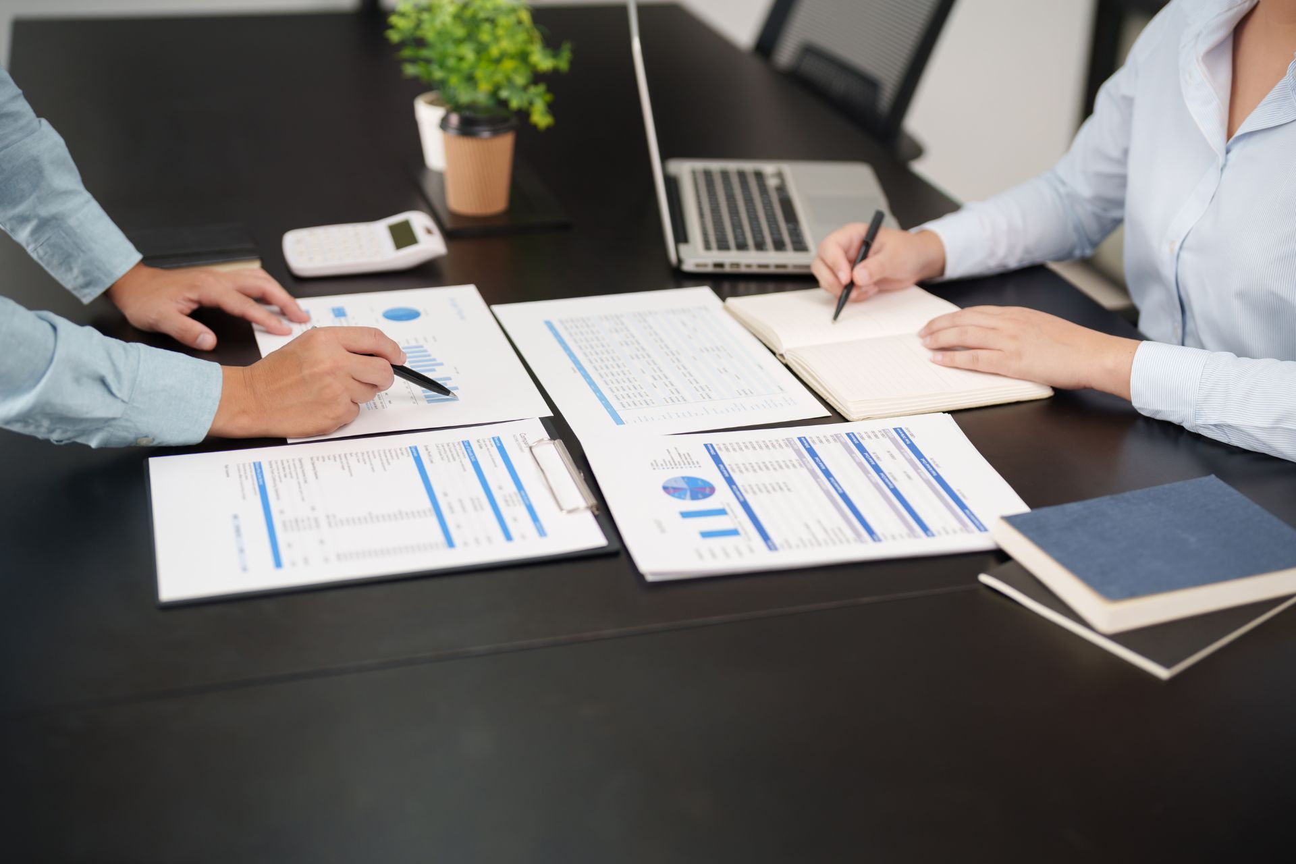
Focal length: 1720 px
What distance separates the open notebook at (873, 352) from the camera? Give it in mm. 1400 mm
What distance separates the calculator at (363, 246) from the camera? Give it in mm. 1537 mm
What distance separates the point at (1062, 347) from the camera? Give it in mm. 1365 mm
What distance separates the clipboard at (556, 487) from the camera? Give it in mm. 1197 mm
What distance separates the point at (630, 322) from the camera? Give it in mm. 1456 mm
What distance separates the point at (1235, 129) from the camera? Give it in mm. 1457 mm
